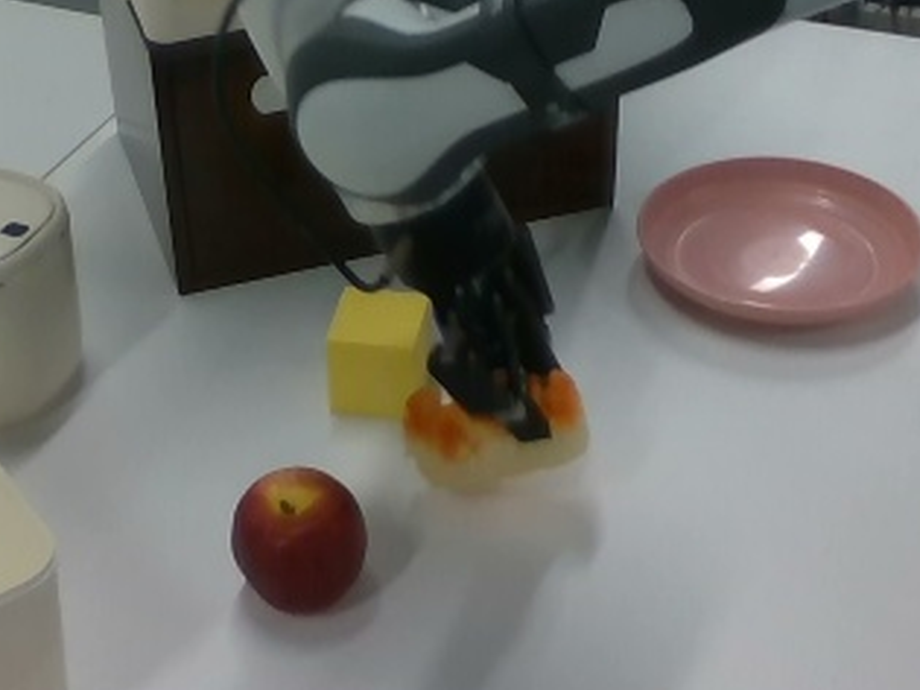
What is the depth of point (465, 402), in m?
1.03
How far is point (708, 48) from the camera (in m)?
0.75
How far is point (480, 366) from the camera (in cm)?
101.1
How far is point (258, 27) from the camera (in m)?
0.96
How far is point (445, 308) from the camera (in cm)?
102.1
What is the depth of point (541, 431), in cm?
106.3
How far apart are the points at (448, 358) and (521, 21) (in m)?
0.29
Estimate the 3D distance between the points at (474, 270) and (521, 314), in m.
0.08
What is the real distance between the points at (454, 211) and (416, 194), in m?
0.14
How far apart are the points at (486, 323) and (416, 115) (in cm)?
24.6
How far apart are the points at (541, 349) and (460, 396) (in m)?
0.09
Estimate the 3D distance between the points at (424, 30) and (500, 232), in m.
0.23
